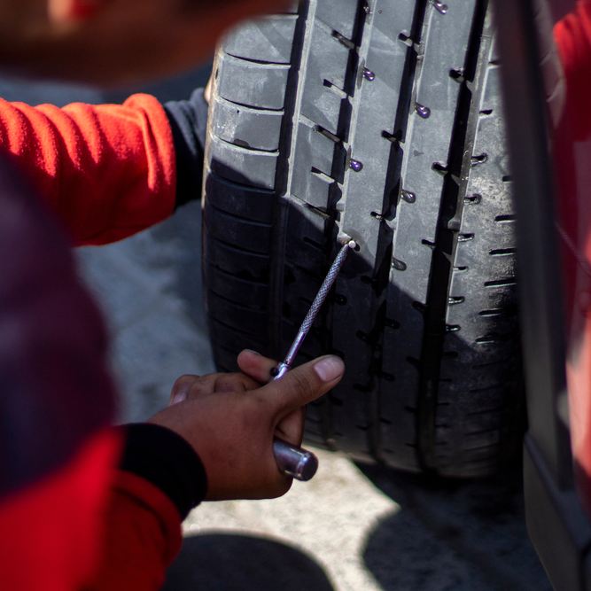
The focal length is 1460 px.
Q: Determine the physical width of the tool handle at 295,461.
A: 1.8 cm
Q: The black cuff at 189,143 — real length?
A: 9.0 cm
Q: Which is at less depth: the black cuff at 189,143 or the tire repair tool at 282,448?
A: The tire repair tool
